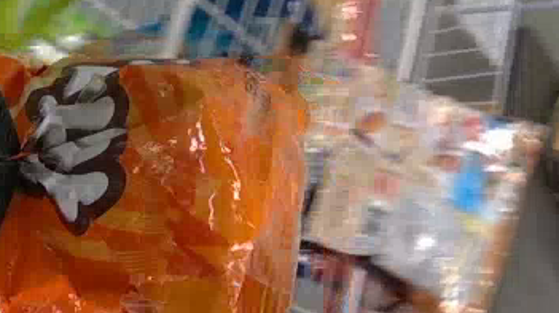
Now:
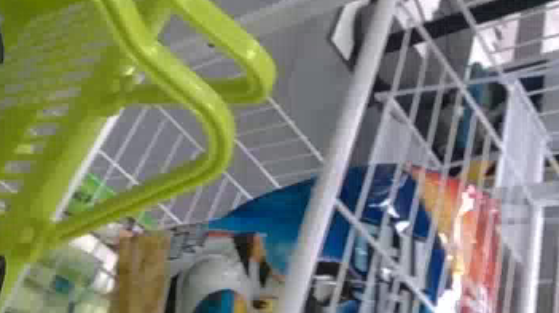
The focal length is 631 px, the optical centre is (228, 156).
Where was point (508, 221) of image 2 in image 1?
[396, 6]
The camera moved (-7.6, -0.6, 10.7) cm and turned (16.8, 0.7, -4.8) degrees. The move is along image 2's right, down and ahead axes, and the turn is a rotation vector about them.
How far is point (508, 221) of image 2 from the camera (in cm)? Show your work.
Same point in image 1: (396, 6)
Lens distortion: small
With the camera's turn undone = (396, 6) rotated by (-16.8, -0.7, 4.8) degrees = (388, 208)
Disparity in x = 388 − 508 = -120 px
Pixels from centre = 388 − 228 = 160 px
Depth = (focal length × move right − pixels from centre × move ahead) / disparity = (631 × (-7.6) − 160 × 10.7) / (-120) = (-4795.6 − 1712) / (-120) = -6507.6 / (-120) = 54.2 cm
